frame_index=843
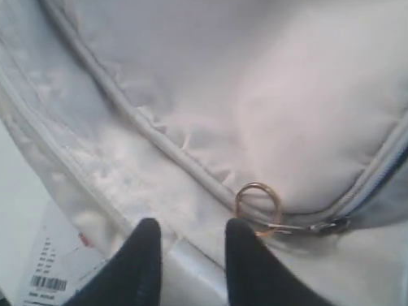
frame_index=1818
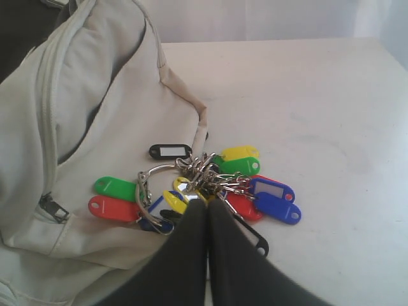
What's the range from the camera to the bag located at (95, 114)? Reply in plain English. 10.4 inches, roughly.
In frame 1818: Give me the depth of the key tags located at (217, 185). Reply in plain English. 12.8 inches.
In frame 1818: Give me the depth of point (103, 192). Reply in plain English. I'd say 11.6 inches.
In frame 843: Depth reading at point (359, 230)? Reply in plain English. 8.0 inches, roughly.
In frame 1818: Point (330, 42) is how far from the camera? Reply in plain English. That's 25.7 inches.
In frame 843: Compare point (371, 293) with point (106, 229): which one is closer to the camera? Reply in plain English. Point (371, 293) is the nearer one.
